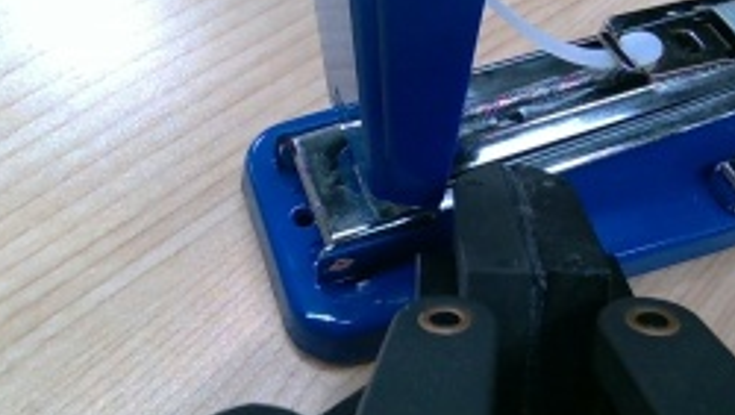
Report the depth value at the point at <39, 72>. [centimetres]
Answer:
15.3 centimetres or so.
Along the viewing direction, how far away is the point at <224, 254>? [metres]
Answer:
About 0.126 metres.
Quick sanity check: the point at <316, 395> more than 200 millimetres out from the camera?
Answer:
no
